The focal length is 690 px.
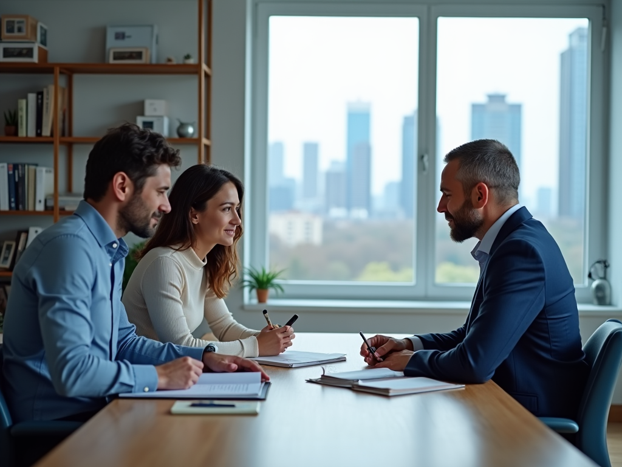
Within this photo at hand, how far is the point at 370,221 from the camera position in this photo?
4379 millimetres

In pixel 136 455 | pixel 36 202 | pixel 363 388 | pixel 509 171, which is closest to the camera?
pixel 136 455

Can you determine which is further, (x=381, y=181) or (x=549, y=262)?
(x=381, y=181)

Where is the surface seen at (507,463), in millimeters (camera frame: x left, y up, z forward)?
(-336, -392, 1188)

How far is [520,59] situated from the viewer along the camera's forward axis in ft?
14.1

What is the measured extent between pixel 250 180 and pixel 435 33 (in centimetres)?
144

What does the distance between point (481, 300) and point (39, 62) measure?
3.01 m

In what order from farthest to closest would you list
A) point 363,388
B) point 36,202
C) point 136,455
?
point 36,202
point 363,388
point 136,455

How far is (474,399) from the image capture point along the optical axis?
5.39ft

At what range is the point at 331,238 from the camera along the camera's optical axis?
4.40 metres

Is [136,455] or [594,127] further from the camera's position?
[594,127]

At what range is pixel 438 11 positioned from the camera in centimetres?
422

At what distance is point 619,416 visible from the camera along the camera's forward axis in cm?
405

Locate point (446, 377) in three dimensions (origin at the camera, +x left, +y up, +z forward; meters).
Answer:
(-0.36, -0.38, 1.83)

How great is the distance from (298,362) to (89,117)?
2.66 m

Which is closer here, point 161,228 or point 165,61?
point 161,228

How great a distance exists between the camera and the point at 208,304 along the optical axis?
2.60 metres

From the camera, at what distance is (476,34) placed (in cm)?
428

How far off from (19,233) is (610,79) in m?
3.65

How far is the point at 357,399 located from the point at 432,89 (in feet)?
9.77

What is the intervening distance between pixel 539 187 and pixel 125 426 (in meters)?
3.51

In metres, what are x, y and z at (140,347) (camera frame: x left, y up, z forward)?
(0.48, -0.32, 1.97)

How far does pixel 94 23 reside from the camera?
4.10 metres
